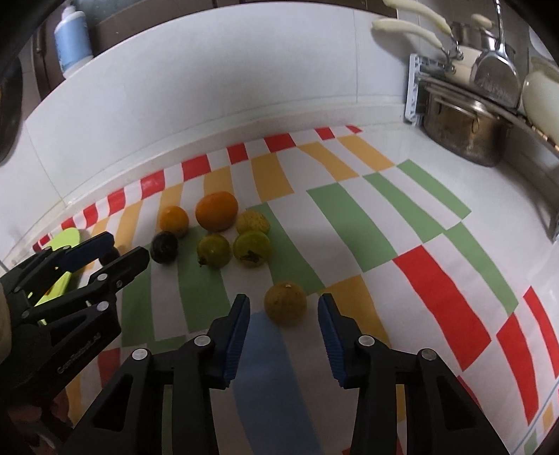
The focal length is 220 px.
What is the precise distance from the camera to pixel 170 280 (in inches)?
6.77

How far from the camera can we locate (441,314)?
0.387 feet

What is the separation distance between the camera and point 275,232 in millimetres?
197

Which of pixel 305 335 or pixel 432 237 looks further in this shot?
pixel 432 237

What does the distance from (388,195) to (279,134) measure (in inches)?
7.87

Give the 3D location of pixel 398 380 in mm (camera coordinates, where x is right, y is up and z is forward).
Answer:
(44, -56, 56)

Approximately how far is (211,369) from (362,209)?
190 millimetres

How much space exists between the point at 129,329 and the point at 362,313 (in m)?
0.189

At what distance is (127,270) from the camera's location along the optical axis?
0.388ft

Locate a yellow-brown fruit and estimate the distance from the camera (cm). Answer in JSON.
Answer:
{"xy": [285, 303], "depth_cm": 12.6}

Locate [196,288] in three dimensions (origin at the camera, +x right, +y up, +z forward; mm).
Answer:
(-69, -49, 164)

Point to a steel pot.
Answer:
[467,131]

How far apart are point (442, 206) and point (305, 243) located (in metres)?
0.163

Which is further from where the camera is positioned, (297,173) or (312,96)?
(312,96)

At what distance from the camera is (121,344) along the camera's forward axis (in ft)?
0.420

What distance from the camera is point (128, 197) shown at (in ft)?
0.928

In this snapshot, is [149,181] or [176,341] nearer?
[176,341]

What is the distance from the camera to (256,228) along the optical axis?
17.8 cm

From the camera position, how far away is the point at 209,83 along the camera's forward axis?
25.6cm

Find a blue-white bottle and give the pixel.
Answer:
(71, 39)
